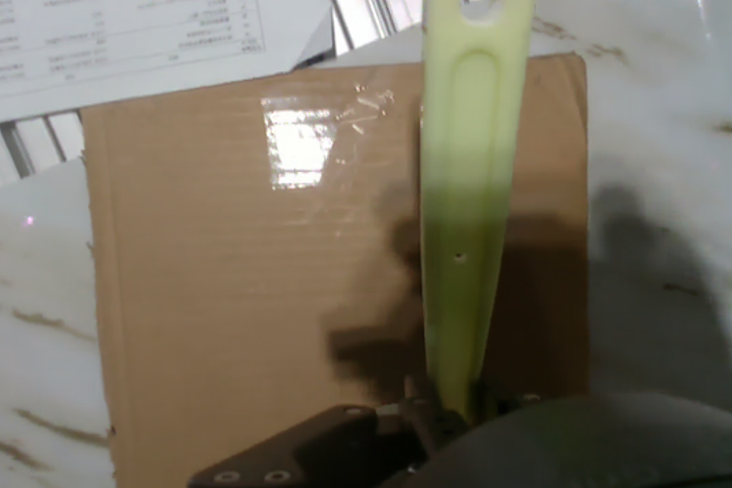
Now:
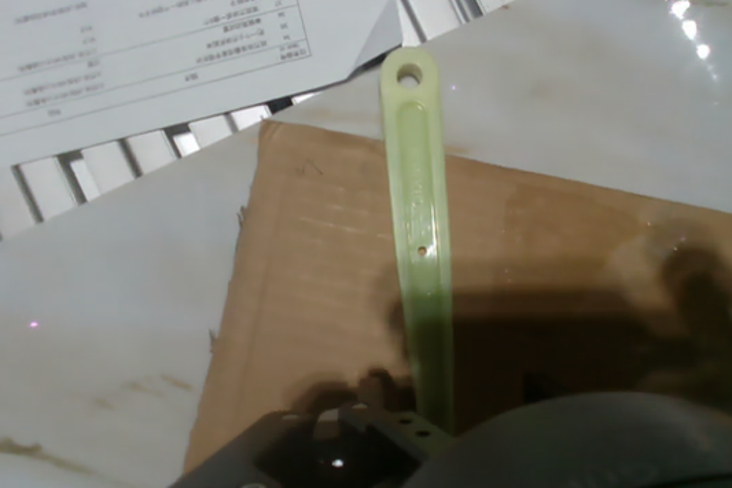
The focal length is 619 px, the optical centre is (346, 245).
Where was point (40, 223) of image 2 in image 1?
[64, 162]
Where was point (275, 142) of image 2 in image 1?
[234, 114]
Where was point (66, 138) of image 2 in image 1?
[79, 96]
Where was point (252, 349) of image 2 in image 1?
[210, 261]
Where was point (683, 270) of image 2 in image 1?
[515, 228]
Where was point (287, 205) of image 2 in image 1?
[240, 161]
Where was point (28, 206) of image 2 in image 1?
[51, 147]
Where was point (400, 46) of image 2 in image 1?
[333, 50]
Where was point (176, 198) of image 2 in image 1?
[160, 149]
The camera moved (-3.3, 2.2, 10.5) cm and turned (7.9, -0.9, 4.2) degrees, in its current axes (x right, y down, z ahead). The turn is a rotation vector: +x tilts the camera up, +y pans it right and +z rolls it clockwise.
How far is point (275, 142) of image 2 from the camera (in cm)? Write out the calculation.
Match in image 1: (234, 114)
Lens distortion: small
Corrected for the turn = (234, 114) rotated by (-7.9, 0.9, -4.2) degrees = (240, 209)
Parallax in y = 209 - 142 = 67 px
Pixels from centre = 209 - 245 = -36 px
Depth = (focal length × move down - pixels from centre × move ahead) / parallax = (619 × 2.2 - (-36) × 10.5) / 67 = (1361.8 - (-378)) / 67 = 1739.8 / 67 = 26.0 cm
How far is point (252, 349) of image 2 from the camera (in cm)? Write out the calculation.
Match in image 1: (210, 261)
Lens distortion: small
Corrected for the turn = (210, 261) rotated by (-7.9, 0.9, -4.2) degrees = (223, 357)
Parallax in x = 223 - 252 = -29 px
Pixels from centre = 223 - 346 = -123 px
Depth = (focal length × move right - pixels from centre × move ahead) / parallax = (619 × (-3.3) - (-123) × 10.5) / (-29) = (-2042.7 - (-1291.5)) / (-29) = -751.2 / (-29) = 25.9 cm
